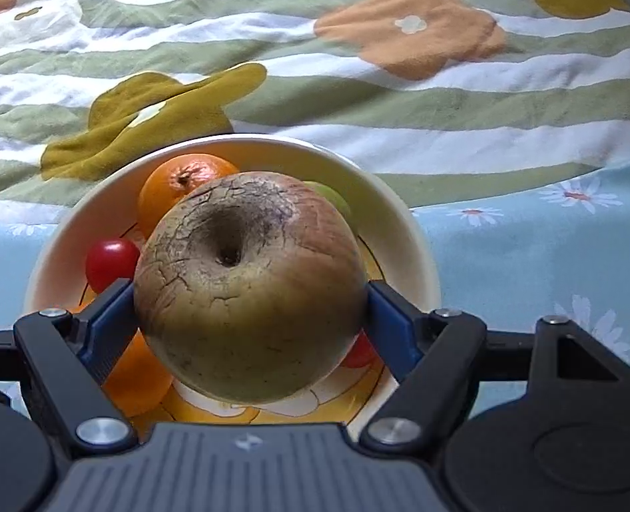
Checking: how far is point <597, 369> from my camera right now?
79mm

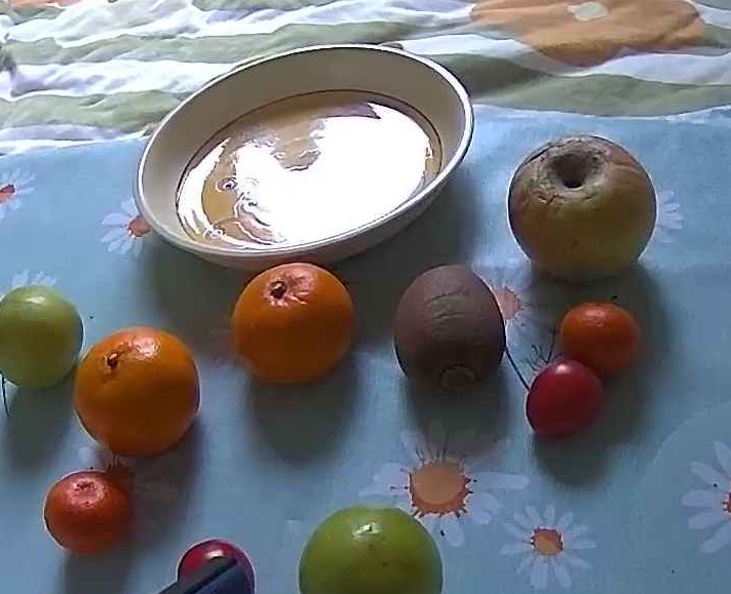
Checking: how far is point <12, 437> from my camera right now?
373mm

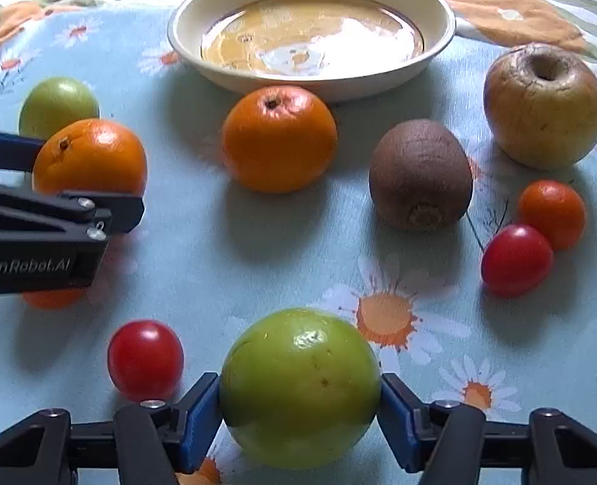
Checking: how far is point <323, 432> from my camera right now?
112mm

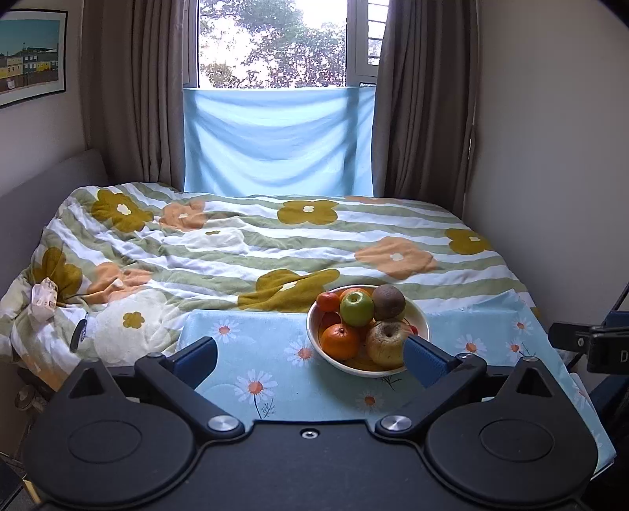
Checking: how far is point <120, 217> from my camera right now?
1067mm

